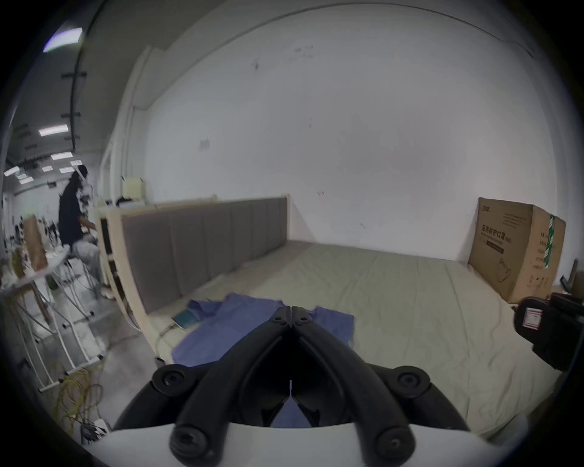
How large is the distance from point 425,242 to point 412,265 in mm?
292

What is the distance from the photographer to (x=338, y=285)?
70.7 cm

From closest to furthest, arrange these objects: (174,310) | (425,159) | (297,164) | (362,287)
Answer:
(174,310), (362,287), (425,159), (297,164)

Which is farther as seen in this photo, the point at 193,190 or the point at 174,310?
the point at 193,190

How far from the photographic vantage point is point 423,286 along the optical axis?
0.63 m

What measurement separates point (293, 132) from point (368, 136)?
588mm

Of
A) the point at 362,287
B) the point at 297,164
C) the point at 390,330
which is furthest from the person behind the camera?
the point at 297,164

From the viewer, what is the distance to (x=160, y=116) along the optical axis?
209.6 centimetres

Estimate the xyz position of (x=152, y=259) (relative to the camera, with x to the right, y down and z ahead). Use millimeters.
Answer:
(-461, 84, 447)

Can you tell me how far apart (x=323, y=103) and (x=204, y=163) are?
1421 millimetres

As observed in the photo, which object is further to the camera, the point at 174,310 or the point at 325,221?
the point at 325,221

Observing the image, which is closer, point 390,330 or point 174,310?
point 390,330

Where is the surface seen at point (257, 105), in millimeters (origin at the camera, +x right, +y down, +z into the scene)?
(-328, -1217, 1314)

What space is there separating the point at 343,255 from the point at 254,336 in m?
1.05

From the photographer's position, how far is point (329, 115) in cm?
109.7

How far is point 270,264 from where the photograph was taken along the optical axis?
0.93 metres

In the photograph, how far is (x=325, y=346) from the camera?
0.06 m

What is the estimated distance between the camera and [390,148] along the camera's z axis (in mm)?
979

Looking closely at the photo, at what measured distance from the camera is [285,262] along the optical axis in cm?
95.1

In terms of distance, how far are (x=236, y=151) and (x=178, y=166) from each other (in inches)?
45.38

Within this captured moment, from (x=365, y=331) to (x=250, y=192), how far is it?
1.42 meters

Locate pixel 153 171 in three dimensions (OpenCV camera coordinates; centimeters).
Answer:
(-255.7, -116.5, 236.1)

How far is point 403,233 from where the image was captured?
1064mm
